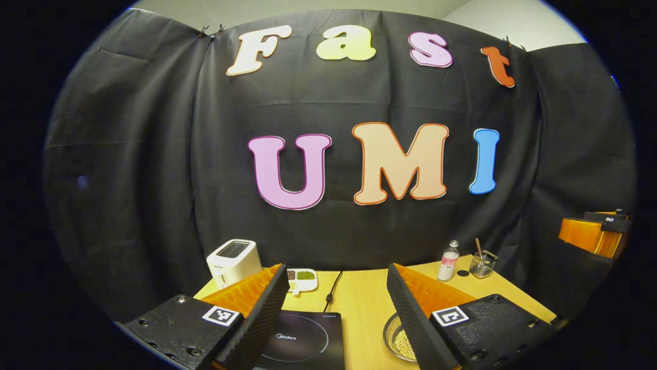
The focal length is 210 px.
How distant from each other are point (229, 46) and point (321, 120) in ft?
2.062

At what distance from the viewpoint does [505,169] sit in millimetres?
612

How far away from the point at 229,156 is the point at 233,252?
384mm

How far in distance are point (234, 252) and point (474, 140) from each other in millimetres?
990

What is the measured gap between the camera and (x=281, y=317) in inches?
16.09

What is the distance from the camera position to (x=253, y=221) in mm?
706

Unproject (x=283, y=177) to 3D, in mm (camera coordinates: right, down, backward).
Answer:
(-154, -30, -670)

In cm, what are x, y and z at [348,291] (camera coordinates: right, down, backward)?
(6.4, 41.5, -60.2)

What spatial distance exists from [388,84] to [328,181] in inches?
17.38

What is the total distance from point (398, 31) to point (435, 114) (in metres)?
0.456

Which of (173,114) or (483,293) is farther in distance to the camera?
(173,114)

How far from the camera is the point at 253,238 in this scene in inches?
28.23

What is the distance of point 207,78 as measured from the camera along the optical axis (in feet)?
2.087

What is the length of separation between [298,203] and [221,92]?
594mm

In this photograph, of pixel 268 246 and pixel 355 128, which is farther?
pixel 268 246

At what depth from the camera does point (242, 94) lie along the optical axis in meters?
0.629

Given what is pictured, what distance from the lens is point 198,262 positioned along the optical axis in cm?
70.7

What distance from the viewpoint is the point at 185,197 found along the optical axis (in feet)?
2.208

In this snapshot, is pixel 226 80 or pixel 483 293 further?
pixel 226 80

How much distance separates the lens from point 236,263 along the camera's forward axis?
526 mm

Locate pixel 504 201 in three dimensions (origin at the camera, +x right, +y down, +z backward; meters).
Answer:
(0.766, 0.092, -0.626)
